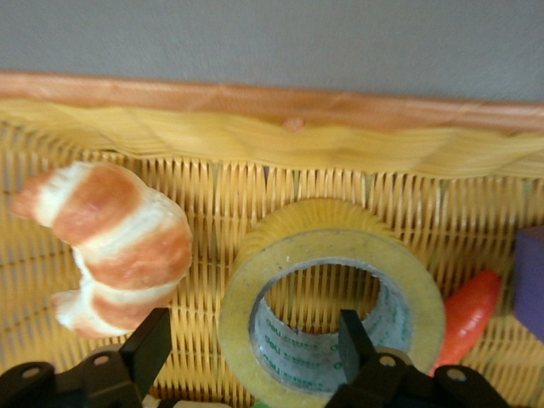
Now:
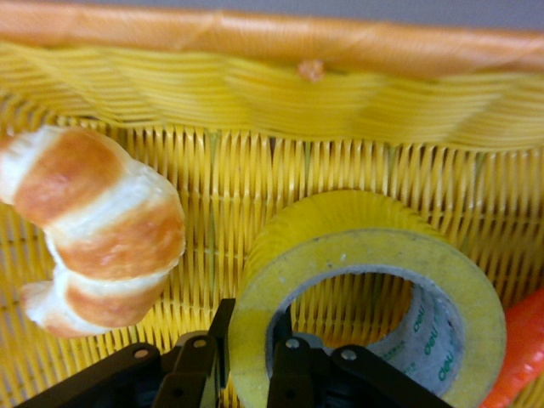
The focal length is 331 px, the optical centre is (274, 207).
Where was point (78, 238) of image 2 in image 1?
[105, 255]
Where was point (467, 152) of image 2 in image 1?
[433, 179]
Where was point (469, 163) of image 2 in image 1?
[435, 188]
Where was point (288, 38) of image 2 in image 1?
[275, 103]
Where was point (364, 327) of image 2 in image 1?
hidden
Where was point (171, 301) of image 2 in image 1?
[179, 307]
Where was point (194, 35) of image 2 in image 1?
[201, 101]
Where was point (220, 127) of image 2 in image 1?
[221, 158]
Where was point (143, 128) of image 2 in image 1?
[155, 159]
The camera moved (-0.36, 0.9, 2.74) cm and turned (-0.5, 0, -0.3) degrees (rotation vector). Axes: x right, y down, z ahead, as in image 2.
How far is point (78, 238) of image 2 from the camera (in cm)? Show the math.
Match in image 1: (105, 255)
Lens distortion: small
With the camera's turn undone = (105, 255) rotated by (0.5, 0, 0.3) degrees = (105, 251)
Parallax in x = 105 - 78 = 27 px
Pixels from centre = 105 - 274 = -169 px
Depth = (focal length * move right - pixels from centre * move ahead) / parallax = (331 * (-0.36) - (-169) * 2.74) / 27 = (-119.16 - (-463.06)) / 27 = 343.9 / 27 = 12.7 cm
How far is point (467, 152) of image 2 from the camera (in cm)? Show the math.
Match in image 1: (433, 179)
Lens distortion: small
With the camera's turn undone = (433, 179) rotated by (0.5, 0, 0.3) degrees = (433, 177)
Parallax in x = 433 - 467 = -34 px
Pixels from centre = 433 - 274 = 159 px
Depth = (focal length * move right - pixels from centre * move ahead) / parallax = (331 * (-0.36) - 159 * 2.74) / (-34) = (-119.16 - 435.66) / (-34) = -554.82 / (-34) = 16.3 cm
